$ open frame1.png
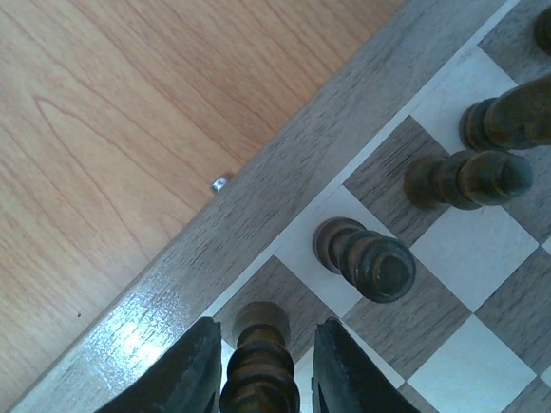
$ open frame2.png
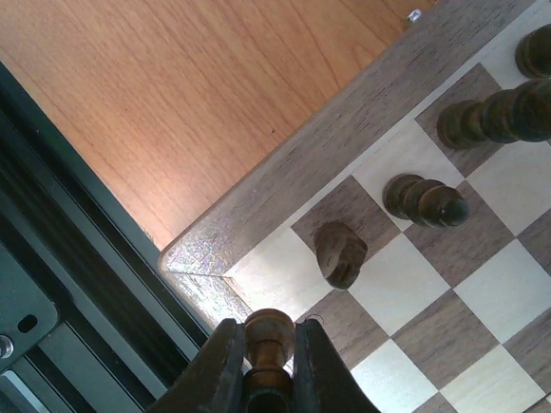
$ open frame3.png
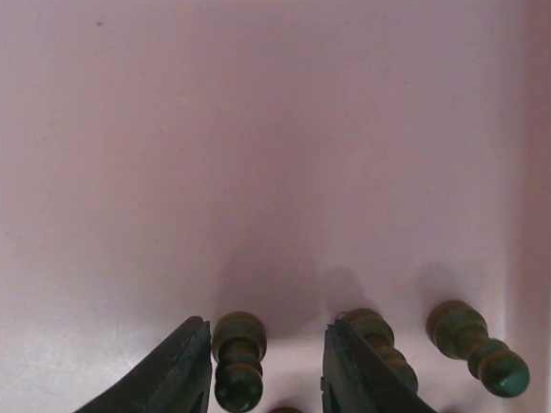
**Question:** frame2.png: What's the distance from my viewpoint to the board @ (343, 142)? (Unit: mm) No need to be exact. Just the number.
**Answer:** 141

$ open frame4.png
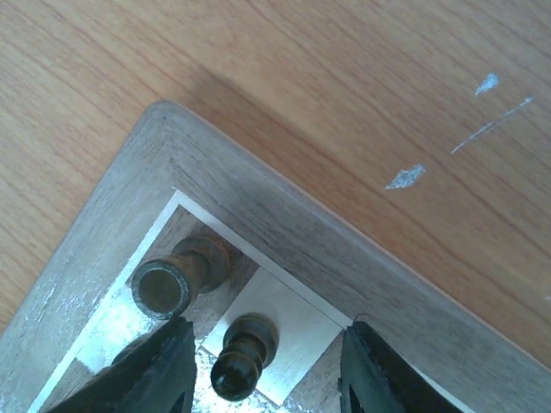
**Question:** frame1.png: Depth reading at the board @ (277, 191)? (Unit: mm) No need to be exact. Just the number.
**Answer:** 117

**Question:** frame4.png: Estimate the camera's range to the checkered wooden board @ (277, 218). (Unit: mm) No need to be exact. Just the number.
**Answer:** 106

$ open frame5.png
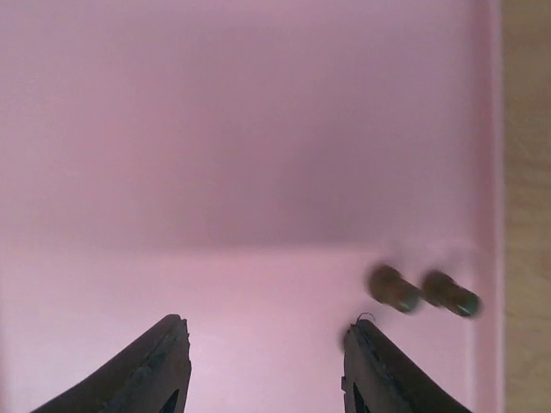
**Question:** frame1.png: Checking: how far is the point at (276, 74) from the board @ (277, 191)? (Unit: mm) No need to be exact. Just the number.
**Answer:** 51

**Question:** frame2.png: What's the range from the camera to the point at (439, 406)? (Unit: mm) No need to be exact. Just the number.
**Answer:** 150

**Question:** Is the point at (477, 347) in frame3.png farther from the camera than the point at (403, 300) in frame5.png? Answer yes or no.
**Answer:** no

